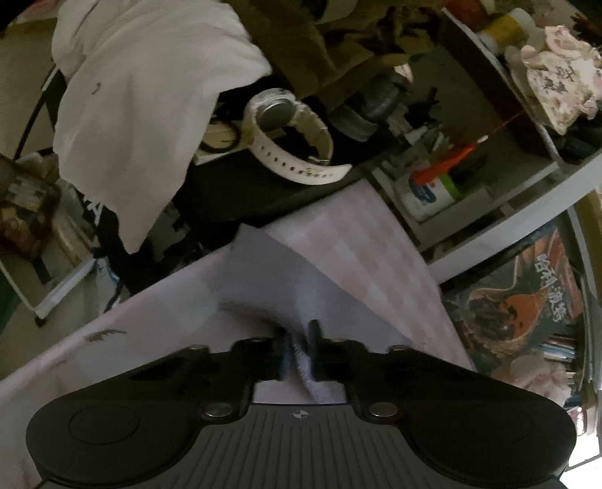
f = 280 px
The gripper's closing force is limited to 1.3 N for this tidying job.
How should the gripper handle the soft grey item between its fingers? Grip it firmly enough that it doesn't slip, and lift it slowly so it doesn't snag on anything nearby.
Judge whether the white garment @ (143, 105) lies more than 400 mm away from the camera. nope
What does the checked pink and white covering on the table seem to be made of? Fabric or a thin plastic sheet
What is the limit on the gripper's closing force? The closing force is limited to 1.3 N.
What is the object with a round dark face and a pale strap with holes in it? A wristwatch
